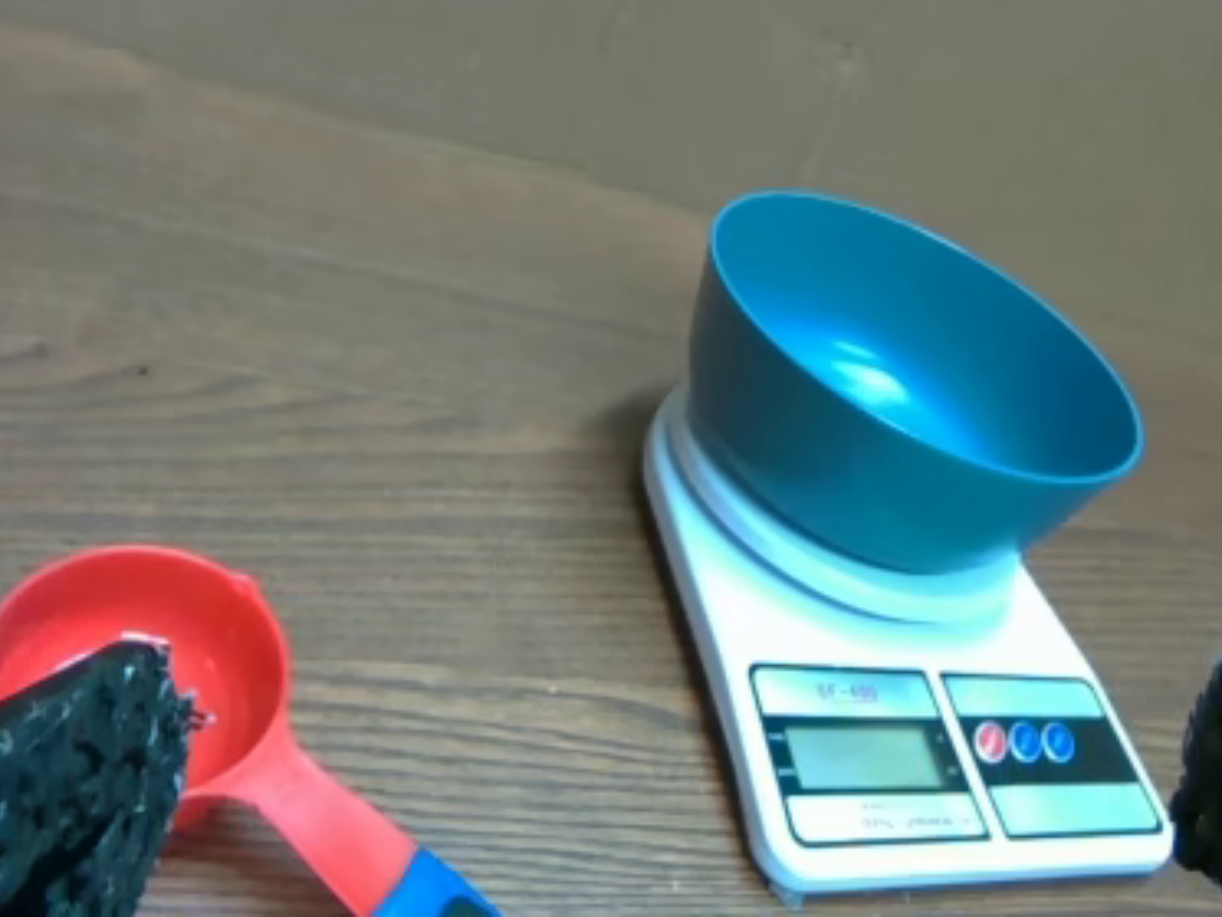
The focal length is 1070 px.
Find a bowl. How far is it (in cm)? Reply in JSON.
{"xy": [950, 402], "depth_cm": 45.7}
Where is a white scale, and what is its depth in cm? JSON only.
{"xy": [931, 747], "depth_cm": 33.1}
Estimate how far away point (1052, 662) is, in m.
0.385
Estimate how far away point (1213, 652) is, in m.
0.477
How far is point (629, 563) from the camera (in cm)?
37.5
